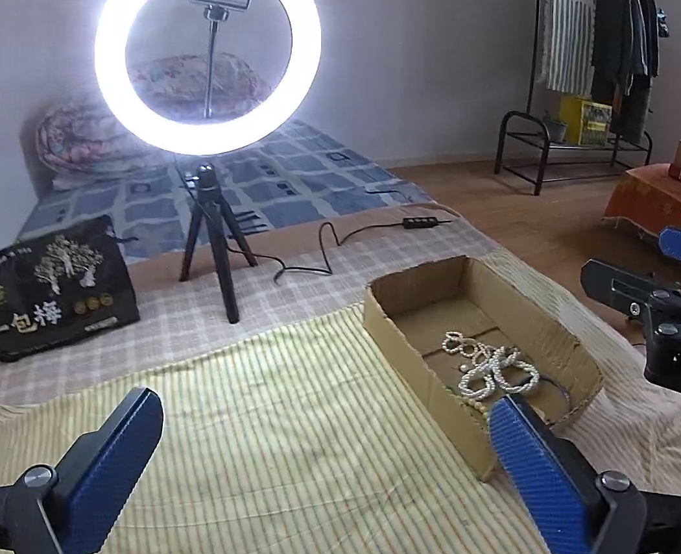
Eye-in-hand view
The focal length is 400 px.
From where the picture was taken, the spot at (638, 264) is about 1.312 m away.
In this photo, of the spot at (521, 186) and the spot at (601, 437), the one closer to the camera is the spot at (601, 437).
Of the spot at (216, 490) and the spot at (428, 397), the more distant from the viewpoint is the spot at (428, 397).
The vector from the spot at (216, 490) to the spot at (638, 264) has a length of 1.691 m.
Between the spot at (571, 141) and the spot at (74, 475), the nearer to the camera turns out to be the spot at (74, 475).
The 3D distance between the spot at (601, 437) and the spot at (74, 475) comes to 0.462 m.
